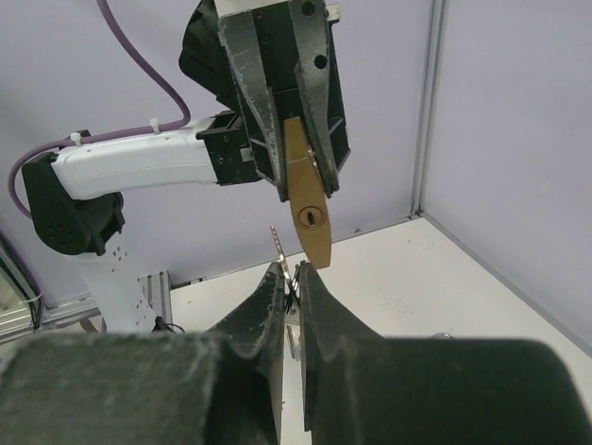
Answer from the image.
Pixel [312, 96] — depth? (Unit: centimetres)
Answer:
Somewhere near 21.0 centimetres.
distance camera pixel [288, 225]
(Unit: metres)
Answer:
I'd estimate 0.991 metres.
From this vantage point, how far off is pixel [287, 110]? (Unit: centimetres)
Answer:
The camera is 24.6 centimetres from pixel [287, 110].
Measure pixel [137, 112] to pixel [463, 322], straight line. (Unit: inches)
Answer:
Around 30.1 inches, point to point.
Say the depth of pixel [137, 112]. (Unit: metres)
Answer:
I'd say 0.719 metres.
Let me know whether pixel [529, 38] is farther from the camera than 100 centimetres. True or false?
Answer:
False.
